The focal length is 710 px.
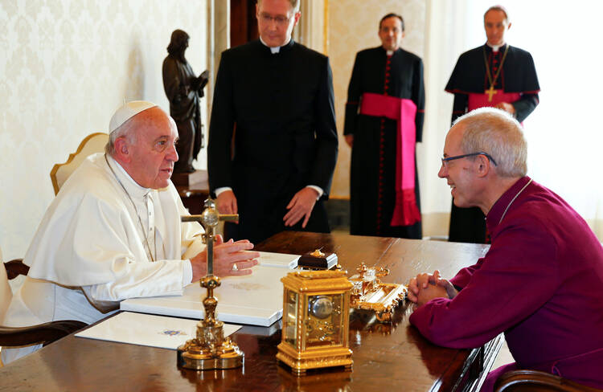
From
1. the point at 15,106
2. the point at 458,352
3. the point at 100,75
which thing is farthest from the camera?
the point at 100,75

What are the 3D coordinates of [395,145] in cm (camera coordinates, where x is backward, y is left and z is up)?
(-676, -89, 48)

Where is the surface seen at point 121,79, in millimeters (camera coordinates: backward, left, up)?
(-4723, 1191, 775)

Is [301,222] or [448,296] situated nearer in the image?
[448,296]

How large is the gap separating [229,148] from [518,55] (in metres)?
3.55

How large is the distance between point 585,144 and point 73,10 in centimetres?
566

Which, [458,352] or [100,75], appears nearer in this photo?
[458,352]

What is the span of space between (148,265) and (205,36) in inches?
167

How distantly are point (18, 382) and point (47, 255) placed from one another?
0.96m

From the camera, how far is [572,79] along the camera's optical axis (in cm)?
772

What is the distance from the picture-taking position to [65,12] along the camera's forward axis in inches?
161

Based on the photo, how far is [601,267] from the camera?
2.10 m

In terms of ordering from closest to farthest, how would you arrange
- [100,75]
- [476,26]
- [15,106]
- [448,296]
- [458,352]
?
[458,352] < [448,296] < [15,106] < [100,75] < [476,26]

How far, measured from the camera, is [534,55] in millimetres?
7801

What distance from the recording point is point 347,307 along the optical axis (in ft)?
5.50

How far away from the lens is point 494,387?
188cm

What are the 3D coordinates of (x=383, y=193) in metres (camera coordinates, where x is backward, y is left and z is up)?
(-6.86, -0.79, 0.02)

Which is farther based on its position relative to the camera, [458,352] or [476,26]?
[476,26]

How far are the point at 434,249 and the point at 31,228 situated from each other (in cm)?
218

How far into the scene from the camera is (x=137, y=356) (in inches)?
66.4

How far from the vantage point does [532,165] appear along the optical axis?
7.87m

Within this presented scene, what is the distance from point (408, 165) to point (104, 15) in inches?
131

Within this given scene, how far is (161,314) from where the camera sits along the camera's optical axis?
2.06 metres
